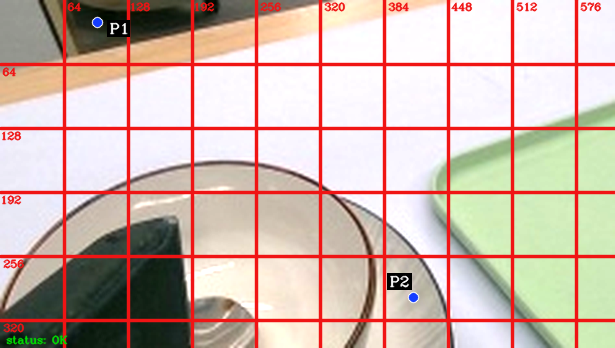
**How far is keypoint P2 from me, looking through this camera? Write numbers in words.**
Twenty-two centimetres.

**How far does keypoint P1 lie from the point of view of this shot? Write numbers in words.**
One hundred eighty-four centimetres.

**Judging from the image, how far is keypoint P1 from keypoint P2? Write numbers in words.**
One hundred eighty-two centimetres.

